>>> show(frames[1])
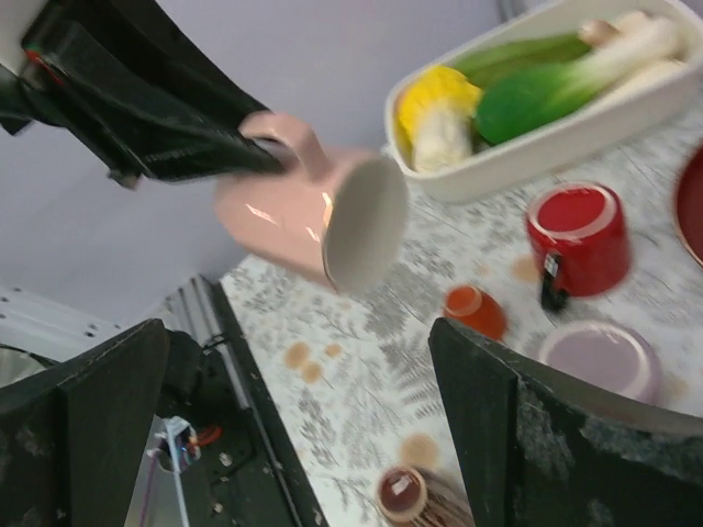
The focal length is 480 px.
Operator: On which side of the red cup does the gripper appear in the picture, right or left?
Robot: left
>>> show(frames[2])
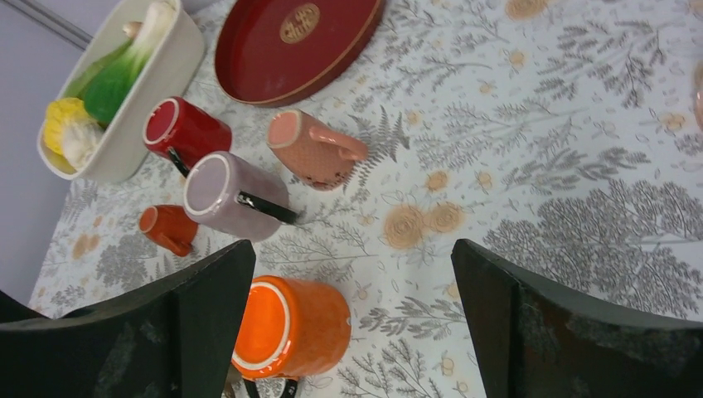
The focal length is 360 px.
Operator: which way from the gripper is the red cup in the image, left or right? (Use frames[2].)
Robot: left
